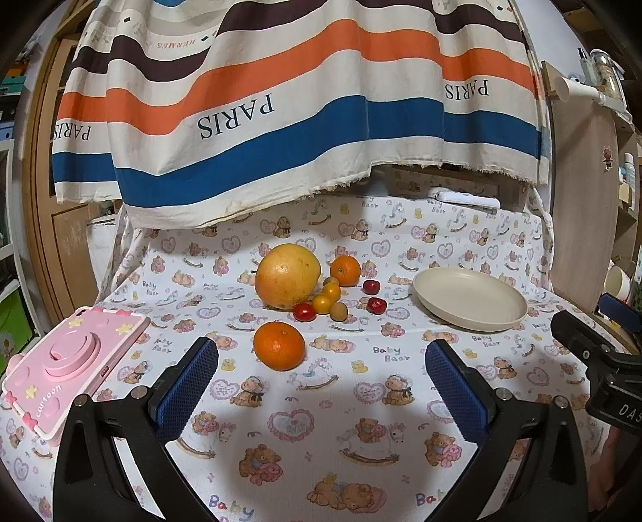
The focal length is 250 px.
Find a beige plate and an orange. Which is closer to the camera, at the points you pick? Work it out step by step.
Beige plate: at (470, 299), depth ≈ 34.1 cm
Orange: at (345, 270), depth ≈ 38.9 cm
Comparison: 34.1 < 38.9
Answer: beige plate
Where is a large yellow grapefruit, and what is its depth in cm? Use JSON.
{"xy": [287, 275], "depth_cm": 29.3}
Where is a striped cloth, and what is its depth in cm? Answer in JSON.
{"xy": [281, 112], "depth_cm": 30.2}
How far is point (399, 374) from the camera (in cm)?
21.6
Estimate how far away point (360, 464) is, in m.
0.129
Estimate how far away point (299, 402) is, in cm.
18.6
